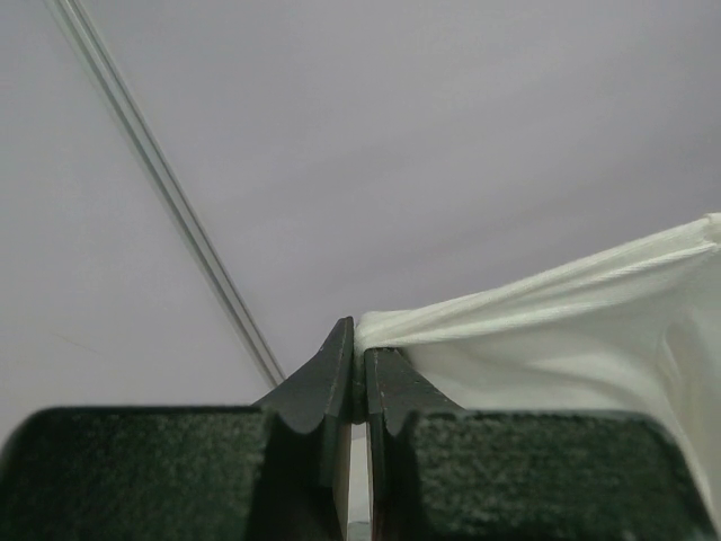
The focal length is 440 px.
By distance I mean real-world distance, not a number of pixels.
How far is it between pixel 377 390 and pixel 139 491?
0.196ft

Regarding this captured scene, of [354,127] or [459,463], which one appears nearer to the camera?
[459,463]

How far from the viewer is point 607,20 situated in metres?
0.606

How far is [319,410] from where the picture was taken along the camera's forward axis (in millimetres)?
75

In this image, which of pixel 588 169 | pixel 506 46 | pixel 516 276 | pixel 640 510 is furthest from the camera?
pixel 516 276

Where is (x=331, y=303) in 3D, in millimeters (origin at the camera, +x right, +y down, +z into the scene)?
(-57, 48, 811)

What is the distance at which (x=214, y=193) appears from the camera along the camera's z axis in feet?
2.370

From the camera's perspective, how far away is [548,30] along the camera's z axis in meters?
0.613

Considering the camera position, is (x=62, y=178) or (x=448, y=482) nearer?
(x=448, y=482)

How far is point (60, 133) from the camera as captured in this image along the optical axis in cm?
67.6

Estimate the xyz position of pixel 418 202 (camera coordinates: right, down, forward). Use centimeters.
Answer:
(9.1, -12.3, 72.4)

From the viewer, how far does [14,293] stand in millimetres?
791

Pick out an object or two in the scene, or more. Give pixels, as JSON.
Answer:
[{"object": "cloth", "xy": [541, 327]}]

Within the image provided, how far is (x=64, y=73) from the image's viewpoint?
0.641m

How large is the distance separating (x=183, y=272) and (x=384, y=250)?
13.88 inches

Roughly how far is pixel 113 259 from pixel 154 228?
4.03 inches

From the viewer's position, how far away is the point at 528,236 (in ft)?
2.440

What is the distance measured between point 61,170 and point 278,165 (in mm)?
349
